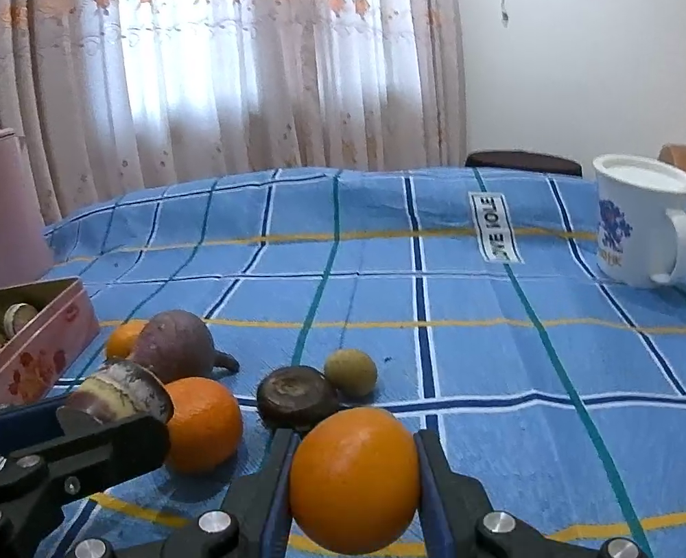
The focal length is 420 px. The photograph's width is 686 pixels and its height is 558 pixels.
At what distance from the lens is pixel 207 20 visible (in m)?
1.16

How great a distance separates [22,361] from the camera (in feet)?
0.70

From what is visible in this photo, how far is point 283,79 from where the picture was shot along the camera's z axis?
138.3 cm

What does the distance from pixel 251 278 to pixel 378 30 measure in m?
1.87

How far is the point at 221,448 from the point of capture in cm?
16.4

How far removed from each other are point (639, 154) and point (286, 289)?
7.742ft

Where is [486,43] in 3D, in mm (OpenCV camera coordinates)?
(841, -1446, 2153)

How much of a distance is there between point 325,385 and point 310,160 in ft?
5.00

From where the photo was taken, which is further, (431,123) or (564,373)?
(431,123)

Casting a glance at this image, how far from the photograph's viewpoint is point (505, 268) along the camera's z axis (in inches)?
13.41

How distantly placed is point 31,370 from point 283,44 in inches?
56.80

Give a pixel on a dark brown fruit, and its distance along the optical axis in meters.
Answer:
[293,397], 0.183 meters

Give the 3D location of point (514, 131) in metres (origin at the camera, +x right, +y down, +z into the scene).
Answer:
(1.012, -0.909, 2.273)

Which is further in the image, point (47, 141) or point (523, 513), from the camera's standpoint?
point (47, 141)

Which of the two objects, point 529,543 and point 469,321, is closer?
point 529,543

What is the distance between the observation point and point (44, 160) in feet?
2.94

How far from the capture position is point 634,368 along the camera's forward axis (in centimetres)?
20.0

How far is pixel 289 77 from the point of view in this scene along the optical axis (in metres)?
1.40
